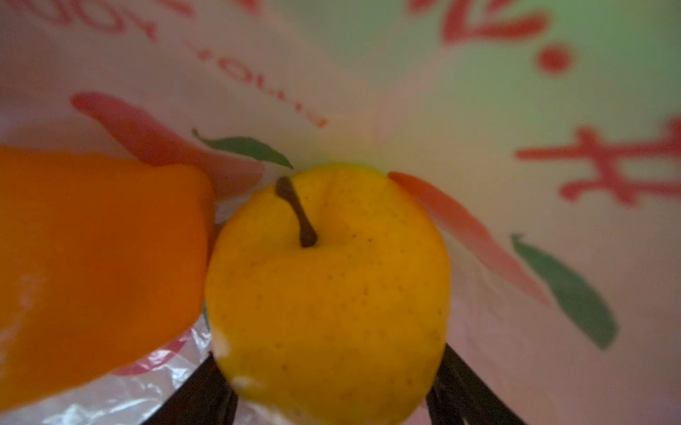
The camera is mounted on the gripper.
Input: distance from camera to point [244, 395]? (in cm) Leave out the unit.
Output: 6.8
Input: How far does point [249, 376] lie from the point of view of this shot? (in cm) Leave out the unit.
Output: 6.6
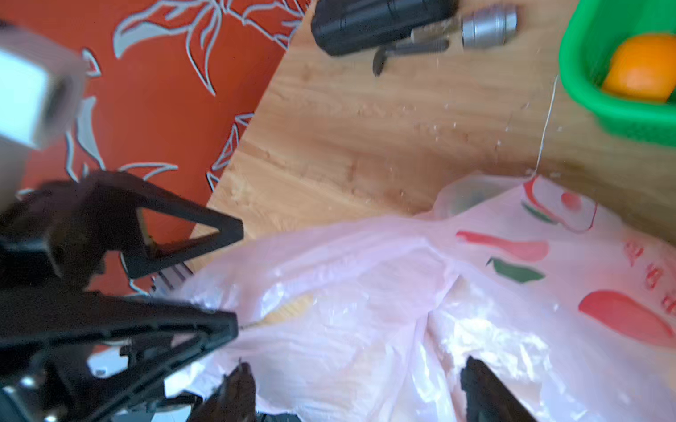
Input: distance from camera to point [157, 302]? (in cm) Leave out the unit.
Output: 16.2
Input: How far does point [497, 149] lie from the point of view of this shot? (in cm) Leave out the unit.
Output: 36.2
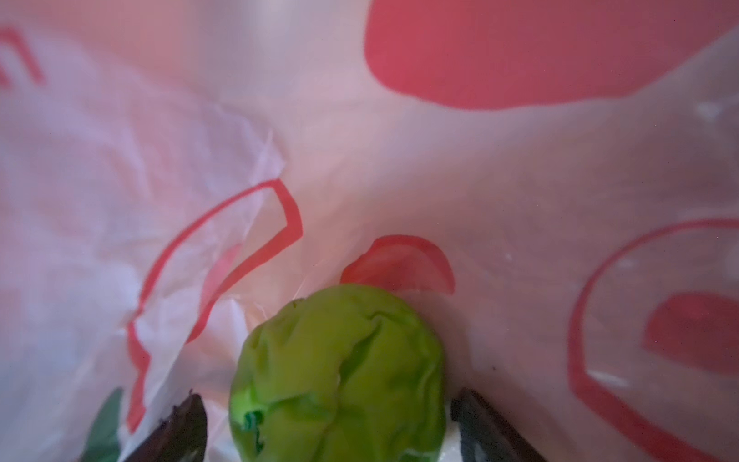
Input: distance from camera to point [260, 412]? (in cm) Leave out the unit.
Output: 8.4
Input: How far does point [505, 419] lie from the point of view of this shot? (in cm) Leave out the unit.
Output: 8.5
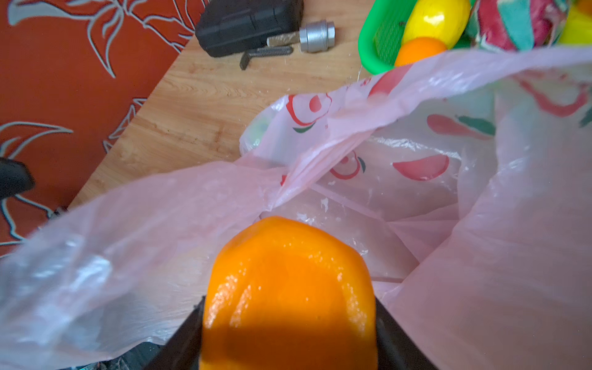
Input: distance from camera to point [478, 14]? (in cm) Leave out the unit.
Output: 24.8
Input: How far does point [48, 126] lie from the point of view of this shot? (in cm) Leave out the unit.
Output: 47.8
